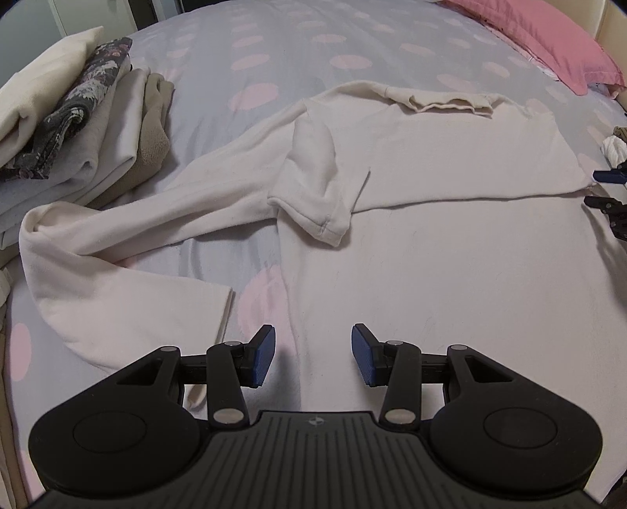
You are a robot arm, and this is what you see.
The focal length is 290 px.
Am I right that pixel column 391, row 432 is closer to the camera than pixel column 260, row 201, or not?
=> yes
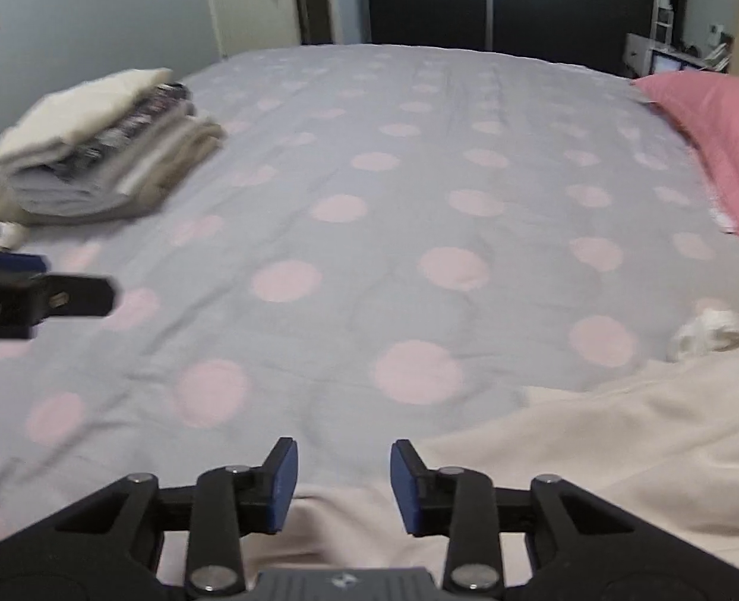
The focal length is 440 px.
Am I right that pixel column 316, row 283 is closer to the camera than the bedsheet at column 353, row 229, or not?
=> yes
